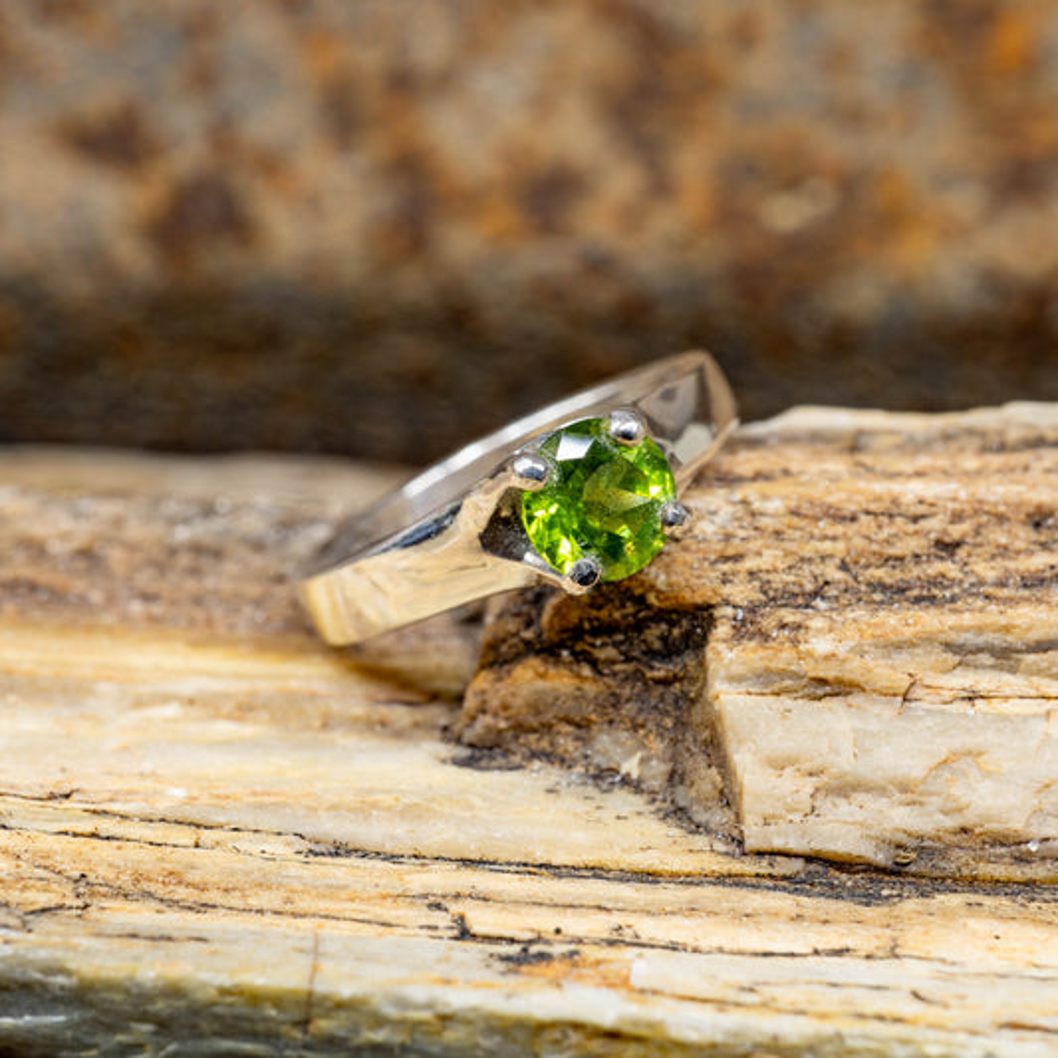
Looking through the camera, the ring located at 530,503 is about 7.9 centimeters away.
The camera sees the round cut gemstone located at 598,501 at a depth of 7.9 centimeters.
